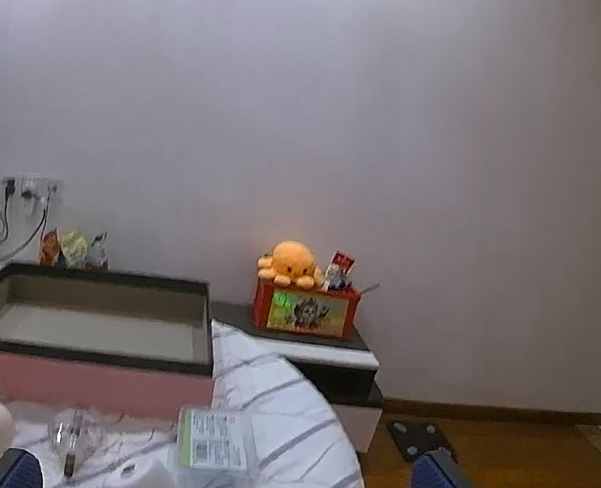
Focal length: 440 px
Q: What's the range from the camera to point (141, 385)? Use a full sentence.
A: The distance from the camera to point (141, 385) is 34 cm.
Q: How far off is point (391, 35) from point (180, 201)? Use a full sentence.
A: Going straight from point (180, 201) to point (391, 35) covers 99 cm.
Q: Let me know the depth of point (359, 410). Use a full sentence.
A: Point (359, 410) is at a depth of 131 cm.
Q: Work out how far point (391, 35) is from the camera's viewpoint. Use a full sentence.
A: The photo places point (391, 35) at a depth of 148 cm.
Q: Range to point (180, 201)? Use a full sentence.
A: In this image, the depth of point (180, 201) is roughly 148 cm.
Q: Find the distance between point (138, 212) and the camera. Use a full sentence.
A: The depth of point (138, 212) is 146 cm.
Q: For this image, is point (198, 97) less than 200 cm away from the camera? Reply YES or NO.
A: YES
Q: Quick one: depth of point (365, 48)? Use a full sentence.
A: Point (365, 48) sits 148 cm from the camera.
